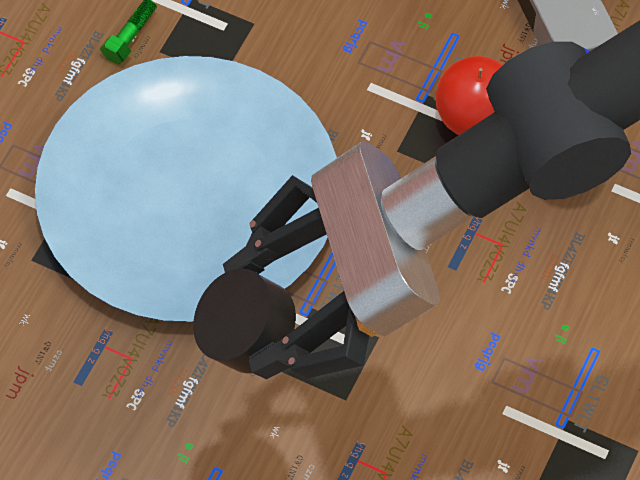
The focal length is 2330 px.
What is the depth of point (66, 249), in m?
1.64
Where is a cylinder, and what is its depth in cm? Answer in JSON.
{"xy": [241, 317], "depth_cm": 141.1}
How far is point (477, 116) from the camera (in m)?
1.66
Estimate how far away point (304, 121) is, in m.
1.69
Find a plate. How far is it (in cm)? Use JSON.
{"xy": [173, 179], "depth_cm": 167.6}
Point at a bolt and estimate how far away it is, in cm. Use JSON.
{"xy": [127, 33], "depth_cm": 172.2}
